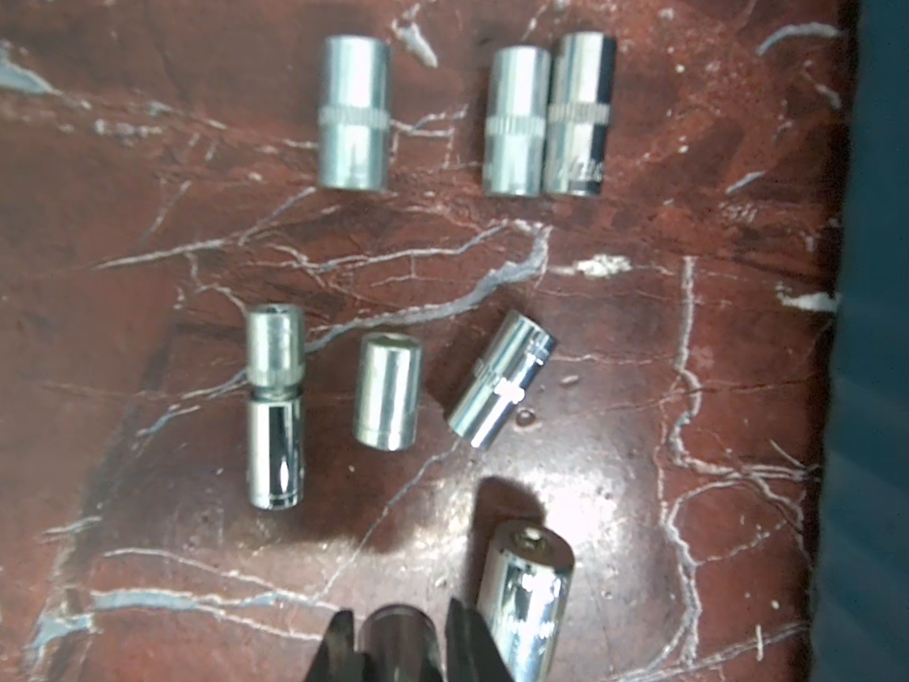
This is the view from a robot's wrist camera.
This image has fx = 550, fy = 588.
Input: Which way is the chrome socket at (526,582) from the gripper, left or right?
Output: The chrome socket at (526,582)? right.
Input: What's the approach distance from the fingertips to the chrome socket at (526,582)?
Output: Around 0.012 metres to go.
